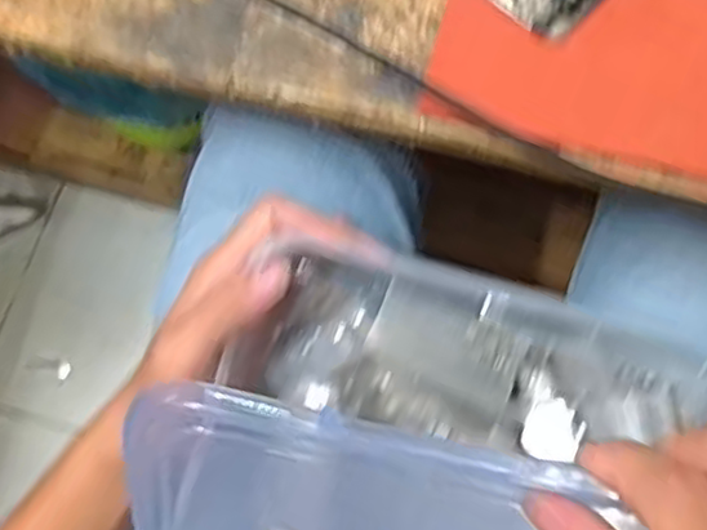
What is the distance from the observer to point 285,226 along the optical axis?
40.2 cm

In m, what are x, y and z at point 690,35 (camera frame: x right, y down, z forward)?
(0.172, -0.117, 0.411)

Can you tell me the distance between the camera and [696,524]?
0.230 m

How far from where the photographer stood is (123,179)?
1.023m

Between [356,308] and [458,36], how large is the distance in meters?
0.149

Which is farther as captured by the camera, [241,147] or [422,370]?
[241,147]

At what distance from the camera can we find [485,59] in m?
0.418

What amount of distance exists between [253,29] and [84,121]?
645 mm

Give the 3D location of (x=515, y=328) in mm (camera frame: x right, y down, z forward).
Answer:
(83, 31, 432)

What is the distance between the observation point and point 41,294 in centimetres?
112.7

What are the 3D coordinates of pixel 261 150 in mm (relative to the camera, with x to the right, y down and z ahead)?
(-52, -67, 485)

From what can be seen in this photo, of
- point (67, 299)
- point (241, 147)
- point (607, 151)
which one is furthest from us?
point (67, 299)

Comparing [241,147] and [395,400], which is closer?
[395,400]

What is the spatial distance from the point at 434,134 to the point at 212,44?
125 millimetres

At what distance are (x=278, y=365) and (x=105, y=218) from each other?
782 mm

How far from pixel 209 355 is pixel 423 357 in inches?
4.37

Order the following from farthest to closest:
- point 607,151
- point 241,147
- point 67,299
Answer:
point 67,299, point 241,147, point 607,151

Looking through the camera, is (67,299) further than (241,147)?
Yes

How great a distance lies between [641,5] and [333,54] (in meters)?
0.162

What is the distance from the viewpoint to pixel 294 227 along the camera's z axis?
1.316ft

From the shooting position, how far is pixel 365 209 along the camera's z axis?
0.485 meters

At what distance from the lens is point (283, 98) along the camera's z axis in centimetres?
42.9

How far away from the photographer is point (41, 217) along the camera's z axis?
114.2 centimetres
